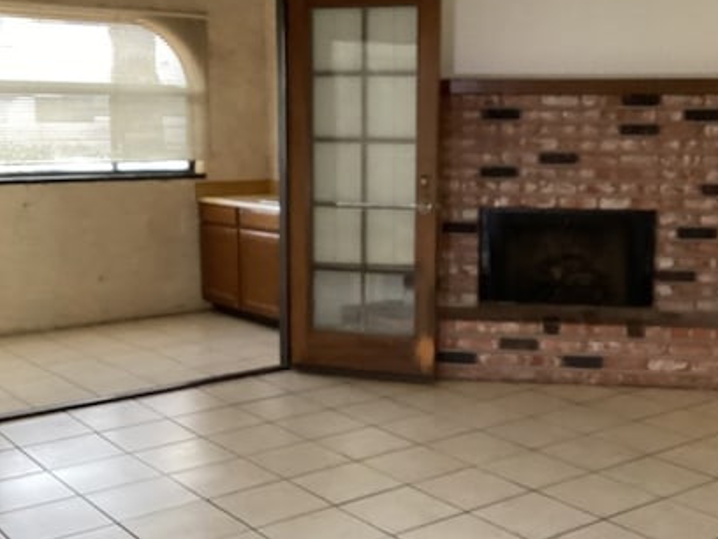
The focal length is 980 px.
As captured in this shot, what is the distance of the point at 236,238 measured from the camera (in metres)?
6.66

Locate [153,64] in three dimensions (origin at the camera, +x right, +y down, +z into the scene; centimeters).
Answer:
(-140, -140, 675)

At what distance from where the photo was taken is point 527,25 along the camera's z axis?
5.29m

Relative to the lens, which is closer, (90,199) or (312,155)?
(312,155)

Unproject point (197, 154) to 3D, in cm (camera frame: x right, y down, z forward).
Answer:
(-115, -82, 703)

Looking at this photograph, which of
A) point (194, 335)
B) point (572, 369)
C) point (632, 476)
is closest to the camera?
point (632, 476)

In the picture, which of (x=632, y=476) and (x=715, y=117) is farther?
(x=715, y=117)

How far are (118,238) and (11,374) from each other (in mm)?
1554

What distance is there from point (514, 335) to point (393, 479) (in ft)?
5.29

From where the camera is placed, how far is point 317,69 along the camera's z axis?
5.13 metres

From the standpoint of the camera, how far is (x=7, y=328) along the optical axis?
252 inches

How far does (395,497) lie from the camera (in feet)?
11.6

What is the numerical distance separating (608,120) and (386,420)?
2095 millimetres

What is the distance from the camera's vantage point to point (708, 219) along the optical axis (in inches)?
210

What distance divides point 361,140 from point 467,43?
83cm

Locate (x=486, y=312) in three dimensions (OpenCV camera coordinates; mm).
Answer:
(680, 230, 5206)

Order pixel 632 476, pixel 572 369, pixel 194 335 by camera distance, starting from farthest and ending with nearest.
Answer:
1. pixel 194 335
2. pixel 572 369
3. pixel 632 476

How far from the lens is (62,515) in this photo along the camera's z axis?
11.2ft

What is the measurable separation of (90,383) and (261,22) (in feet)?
10.4

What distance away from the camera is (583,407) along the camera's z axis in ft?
15.2

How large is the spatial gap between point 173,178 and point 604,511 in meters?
4.41

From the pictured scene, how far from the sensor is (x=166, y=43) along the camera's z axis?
266 inches
